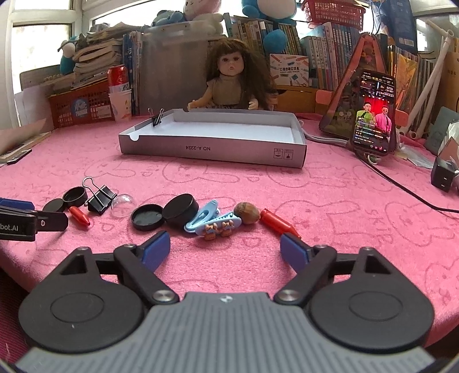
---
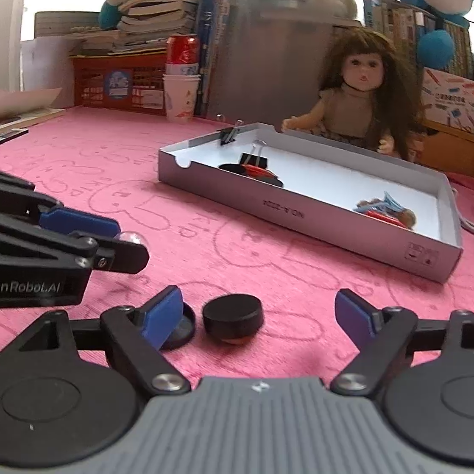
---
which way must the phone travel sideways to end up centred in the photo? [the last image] Right.
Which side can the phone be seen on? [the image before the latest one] Right.
